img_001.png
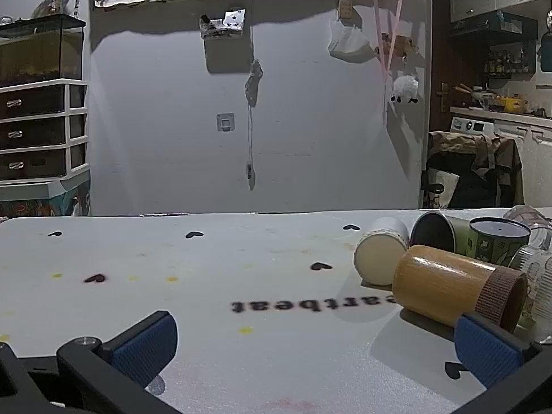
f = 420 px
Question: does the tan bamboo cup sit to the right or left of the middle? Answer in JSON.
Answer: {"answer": "right"}

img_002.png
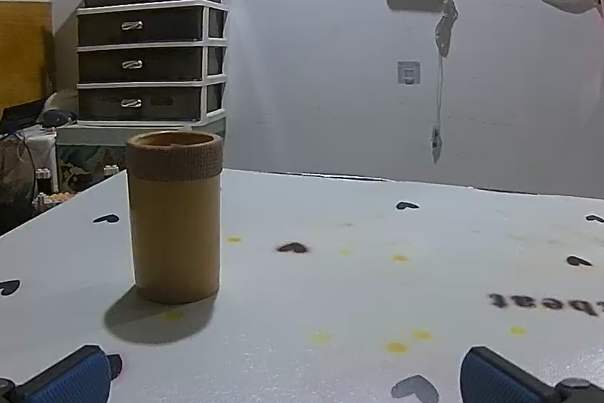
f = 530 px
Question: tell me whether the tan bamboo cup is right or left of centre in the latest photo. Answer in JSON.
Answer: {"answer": "left"}

